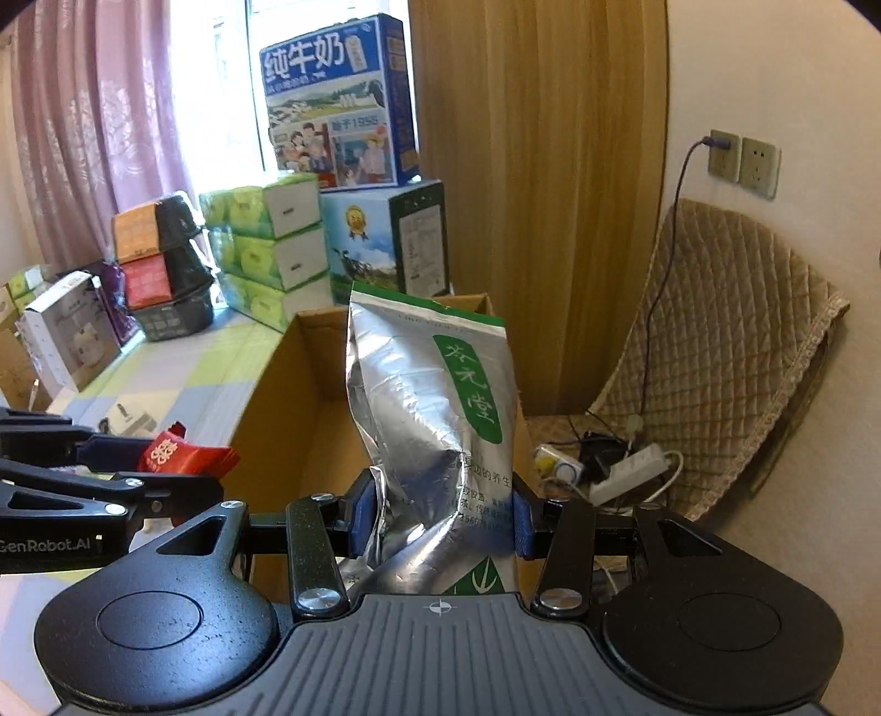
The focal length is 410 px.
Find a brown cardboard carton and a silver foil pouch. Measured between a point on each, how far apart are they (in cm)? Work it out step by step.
Brown cardboard carton: at (298, 443), depth ≈ 40.7 cm
Silver foil pouch: at (429, 371), depth ≈ 12.7 cm
Difference in the image plane ≈ 15.7 cm
Depth difference = 40.7 − 12.7 = 28.0 cm
Distance = √(difference in the image plane² + depth difference²) = √(15.7² + 28.0²) = 32.1 cm
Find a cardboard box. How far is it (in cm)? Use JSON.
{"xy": [335, 85], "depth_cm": 48.2}
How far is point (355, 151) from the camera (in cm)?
54.8
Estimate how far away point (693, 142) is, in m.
0.572
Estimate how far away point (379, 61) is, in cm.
44.8
